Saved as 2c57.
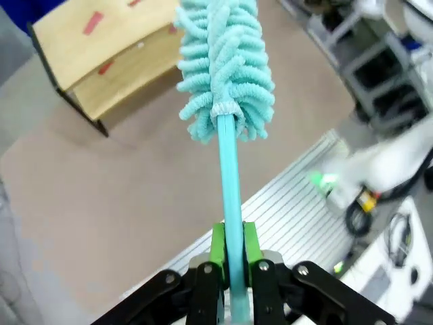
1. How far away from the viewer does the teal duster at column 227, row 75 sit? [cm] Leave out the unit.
12.7
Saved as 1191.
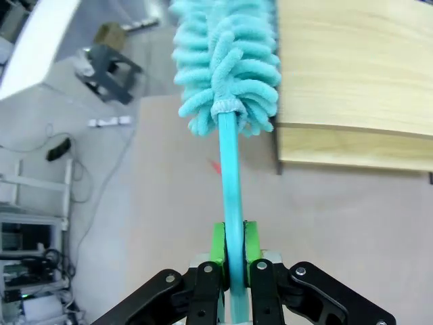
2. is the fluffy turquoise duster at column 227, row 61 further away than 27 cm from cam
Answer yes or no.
No.
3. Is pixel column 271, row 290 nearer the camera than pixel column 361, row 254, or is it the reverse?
pixel column 271, row 290
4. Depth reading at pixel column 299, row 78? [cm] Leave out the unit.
22.1
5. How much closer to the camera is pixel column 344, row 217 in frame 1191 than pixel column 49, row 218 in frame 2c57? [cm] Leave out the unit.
11.1
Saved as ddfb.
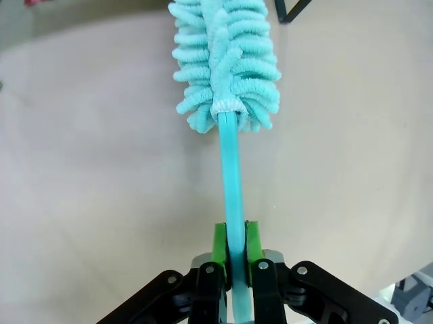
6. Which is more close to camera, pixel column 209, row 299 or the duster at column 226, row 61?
pixel column 209, row 299
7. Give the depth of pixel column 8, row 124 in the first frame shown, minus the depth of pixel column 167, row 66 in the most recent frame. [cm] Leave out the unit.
111.7
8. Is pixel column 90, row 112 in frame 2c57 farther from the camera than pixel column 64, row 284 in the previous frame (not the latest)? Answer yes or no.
No.
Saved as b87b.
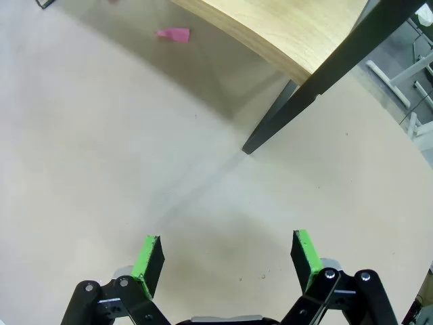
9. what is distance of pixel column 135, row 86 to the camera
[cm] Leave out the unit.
26.4
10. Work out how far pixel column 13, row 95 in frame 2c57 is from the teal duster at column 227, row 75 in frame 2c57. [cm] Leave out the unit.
207.7
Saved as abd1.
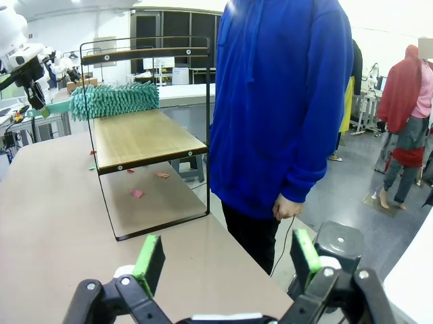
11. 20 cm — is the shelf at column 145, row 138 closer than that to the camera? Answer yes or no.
No.
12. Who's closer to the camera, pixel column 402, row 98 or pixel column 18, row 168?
pixel column 18, row 168
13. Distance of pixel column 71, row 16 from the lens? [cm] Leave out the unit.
450.6
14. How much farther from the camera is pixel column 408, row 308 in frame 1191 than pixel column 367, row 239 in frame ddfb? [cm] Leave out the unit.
10.7
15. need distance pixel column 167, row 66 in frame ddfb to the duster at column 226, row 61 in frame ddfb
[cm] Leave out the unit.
13.5
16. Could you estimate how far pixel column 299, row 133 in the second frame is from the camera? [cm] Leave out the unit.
39.1
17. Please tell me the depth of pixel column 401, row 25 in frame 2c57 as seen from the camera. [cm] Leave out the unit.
119.1
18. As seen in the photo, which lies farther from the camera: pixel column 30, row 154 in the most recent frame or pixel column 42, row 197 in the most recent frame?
pixel column 30, row 154 in the most recent frame
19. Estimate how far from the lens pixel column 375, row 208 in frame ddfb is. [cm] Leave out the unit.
28.9
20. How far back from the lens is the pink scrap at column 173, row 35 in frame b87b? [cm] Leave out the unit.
28.0
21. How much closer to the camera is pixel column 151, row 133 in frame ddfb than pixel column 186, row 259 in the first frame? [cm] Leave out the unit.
57.2
